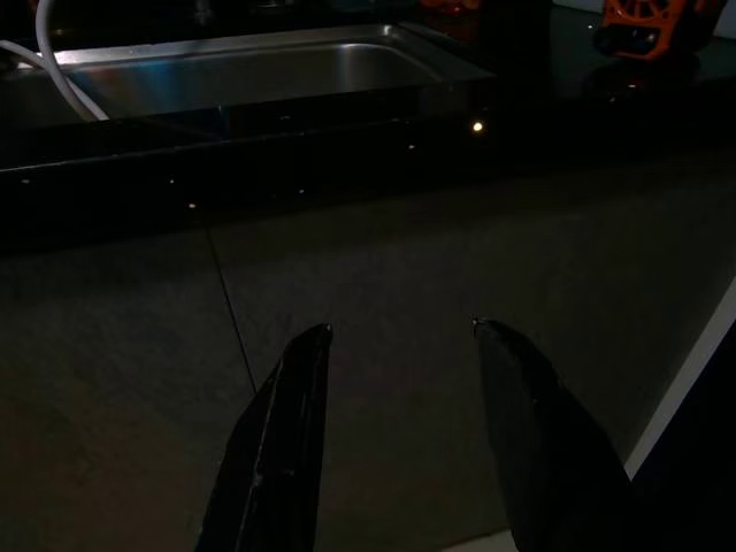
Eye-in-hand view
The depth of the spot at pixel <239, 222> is 33.2 cm.
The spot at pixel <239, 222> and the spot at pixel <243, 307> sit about 7.9 cm from each other.
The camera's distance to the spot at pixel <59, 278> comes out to 32.2 cm.
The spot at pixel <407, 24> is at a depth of 64.2 cm.
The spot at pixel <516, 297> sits 45.2 cm from the camera.
